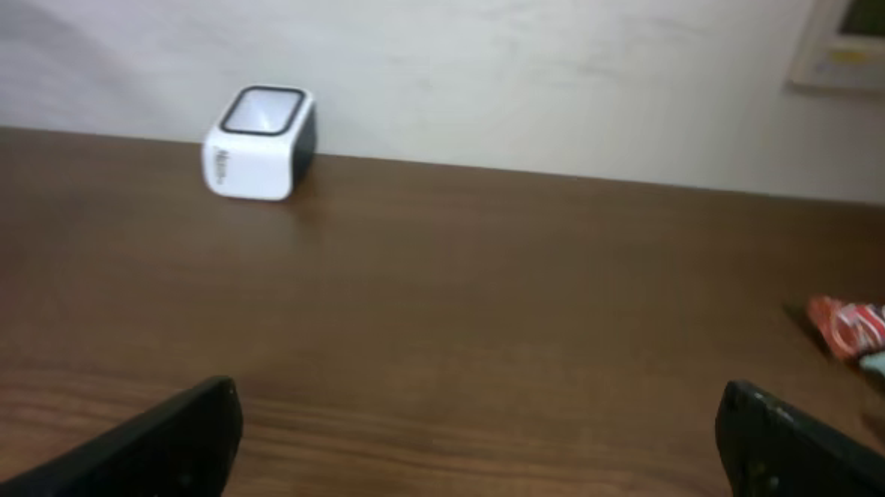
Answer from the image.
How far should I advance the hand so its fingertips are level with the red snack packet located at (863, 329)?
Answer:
22.1 centimeters
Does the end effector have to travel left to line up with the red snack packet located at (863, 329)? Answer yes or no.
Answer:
No
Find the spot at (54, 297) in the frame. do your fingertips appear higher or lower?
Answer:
Lower
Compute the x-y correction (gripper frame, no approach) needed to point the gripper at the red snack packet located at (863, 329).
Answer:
Right 28.3 centimeters, down 14.6 centimeters
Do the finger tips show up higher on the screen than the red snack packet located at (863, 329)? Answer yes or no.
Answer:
No
